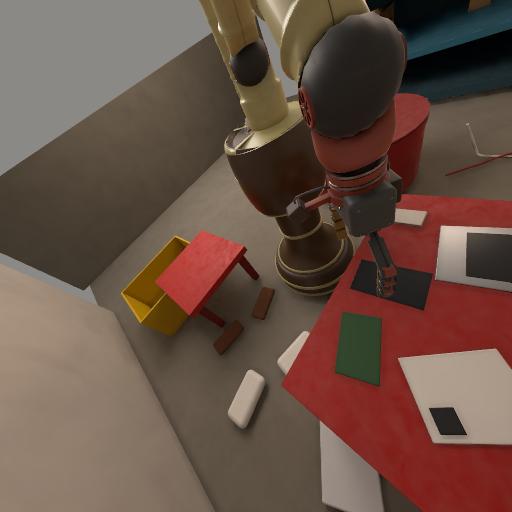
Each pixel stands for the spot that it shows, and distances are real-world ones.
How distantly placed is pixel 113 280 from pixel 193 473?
2.401 meters

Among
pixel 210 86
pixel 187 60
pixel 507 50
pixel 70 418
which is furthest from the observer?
pixel 210 86

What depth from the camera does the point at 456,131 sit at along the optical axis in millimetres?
1661

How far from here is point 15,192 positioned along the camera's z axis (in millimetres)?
2183

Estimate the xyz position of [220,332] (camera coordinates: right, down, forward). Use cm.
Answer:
(-26.1, 56.3, 147.7)

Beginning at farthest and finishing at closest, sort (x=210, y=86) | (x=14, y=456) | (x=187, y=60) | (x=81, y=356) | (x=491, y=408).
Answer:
(x=210, y=86) > (x=187, y=60) > (x=81, y=356) > (x=14, y=456) > (x=491, y=408)

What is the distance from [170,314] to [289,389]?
121.7 cm

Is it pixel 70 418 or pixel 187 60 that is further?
pixel 187 60

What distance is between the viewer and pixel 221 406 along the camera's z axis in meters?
1.174

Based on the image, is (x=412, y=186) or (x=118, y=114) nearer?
(x=412, y=186)

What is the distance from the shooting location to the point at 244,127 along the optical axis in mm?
854

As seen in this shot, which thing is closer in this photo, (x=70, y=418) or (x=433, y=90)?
(x=70, y=418)

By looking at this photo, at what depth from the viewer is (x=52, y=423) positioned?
78.7cm

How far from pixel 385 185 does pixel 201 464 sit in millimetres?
1493

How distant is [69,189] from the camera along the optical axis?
2.471 metres

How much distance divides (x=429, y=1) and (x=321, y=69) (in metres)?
3.655

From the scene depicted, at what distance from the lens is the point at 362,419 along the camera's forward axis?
53.5 centimetres

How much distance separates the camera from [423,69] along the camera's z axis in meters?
2.231

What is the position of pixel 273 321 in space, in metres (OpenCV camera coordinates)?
(0.118, 0.441, 1.351)

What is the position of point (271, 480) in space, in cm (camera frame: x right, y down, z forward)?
(7.0, 100.9, 90.2)

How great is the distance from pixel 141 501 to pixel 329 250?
136.5 centimetres

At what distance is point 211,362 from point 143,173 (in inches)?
113.08

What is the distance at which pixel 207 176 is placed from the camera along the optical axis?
3.450 m
